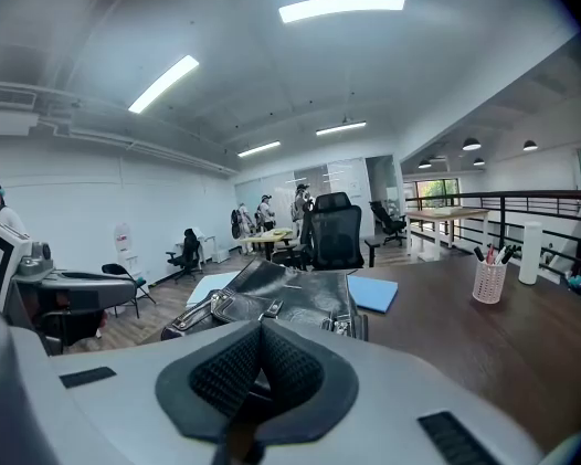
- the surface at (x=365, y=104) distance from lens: 3.81m
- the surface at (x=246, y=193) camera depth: 5.78m
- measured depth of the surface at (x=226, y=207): 5.38m
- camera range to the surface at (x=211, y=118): 3.53m
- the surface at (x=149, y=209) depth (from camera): 2.75m
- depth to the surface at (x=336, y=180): 5.10m
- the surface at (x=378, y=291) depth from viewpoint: 0.48m
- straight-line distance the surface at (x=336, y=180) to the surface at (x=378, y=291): 5.10m
